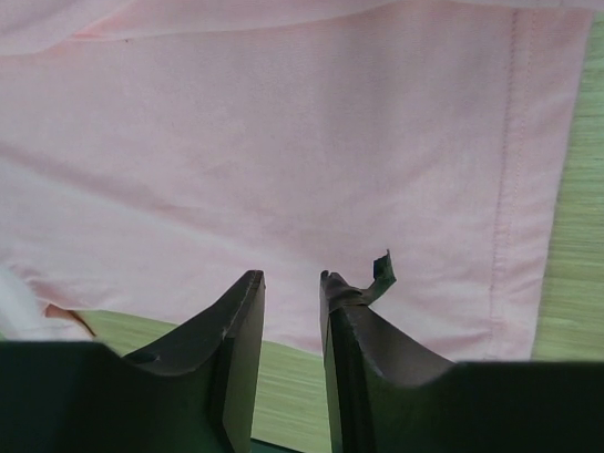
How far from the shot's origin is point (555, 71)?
0.16 meters

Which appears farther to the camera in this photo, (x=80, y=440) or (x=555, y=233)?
(x=555, y=233)

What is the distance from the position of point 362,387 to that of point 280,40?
0.16m

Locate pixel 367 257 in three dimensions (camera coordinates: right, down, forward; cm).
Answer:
(3.7, 1.7, 24.5)

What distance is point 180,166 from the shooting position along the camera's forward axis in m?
0.25

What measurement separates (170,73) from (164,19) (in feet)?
0.09

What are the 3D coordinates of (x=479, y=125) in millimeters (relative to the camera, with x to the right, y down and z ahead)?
(73, -41, 178)

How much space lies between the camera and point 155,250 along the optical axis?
0.31 meters

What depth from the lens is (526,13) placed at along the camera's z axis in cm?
14.9

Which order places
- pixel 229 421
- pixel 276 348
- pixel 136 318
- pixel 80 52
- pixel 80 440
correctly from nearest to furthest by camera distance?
pixel 80 440 < pixel 229 421 < pixel 80 52 < pixel 276 348 < pixel 136 318

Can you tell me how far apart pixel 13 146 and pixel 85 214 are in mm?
64

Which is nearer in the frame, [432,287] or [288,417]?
[432,287]

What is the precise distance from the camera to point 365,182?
21.4cm

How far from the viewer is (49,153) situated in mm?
283

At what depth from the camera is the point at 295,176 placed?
8.91 inches

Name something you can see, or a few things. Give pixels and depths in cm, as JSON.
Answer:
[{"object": "tiny dark scrap", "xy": [384, 269], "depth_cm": 24.4}]

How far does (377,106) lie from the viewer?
0.19 metres
